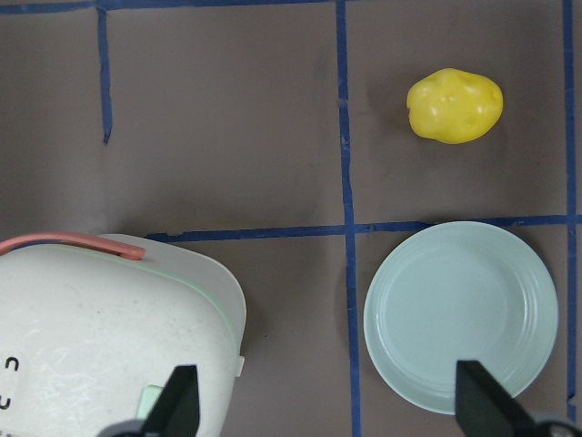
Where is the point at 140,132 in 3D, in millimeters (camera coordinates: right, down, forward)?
(-161, -86, 433)

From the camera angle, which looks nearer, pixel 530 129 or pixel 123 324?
pixel 123 324

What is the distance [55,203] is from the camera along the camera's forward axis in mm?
436

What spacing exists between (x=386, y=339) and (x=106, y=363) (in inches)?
10.94

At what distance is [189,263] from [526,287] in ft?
1.122

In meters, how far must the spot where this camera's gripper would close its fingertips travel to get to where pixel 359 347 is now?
0.306

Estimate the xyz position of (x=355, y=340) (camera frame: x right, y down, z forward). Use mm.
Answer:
(63, 133, 449)

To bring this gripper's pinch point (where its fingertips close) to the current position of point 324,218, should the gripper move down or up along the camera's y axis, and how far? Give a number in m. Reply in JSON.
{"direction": "up", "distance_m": 0.057}

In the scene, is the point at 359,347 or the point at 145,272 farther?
the point at 359,347

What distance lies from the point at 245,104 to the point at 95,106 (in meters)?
0.153

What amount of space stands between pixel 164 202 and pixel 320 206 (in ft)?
0.535

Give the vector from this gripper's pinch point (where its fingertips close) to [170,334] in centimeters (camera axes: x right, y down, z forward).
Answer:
(-8.9, 1.4, 10.1)

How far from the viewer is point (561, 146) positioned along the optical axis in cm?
44.0

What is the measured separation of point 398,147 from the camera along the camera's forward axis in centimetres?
43.8

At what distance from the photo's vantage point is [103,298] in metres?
0.260

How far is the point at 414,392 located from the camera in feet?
1.427

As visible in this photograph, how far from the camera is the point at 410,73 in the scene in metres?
0.434

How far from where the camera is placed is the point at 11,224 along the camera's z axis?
43.6 cm

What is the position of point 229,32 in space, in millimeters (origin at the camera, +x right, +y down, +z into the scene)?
(-68, -187, 429)

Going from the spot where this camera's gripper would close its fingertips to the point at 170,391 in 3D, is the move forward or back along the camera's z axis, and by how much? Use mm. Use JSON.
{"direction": "back", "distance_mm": 34}

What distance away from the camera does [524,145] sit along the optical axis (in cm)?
44.0

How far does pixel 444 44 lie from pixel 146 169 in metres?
0.333

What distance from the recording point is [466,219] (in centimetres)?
44.4

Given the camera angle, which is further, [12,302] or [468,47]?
[468,47]

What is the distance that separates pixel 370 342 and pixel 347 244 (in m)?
0.102
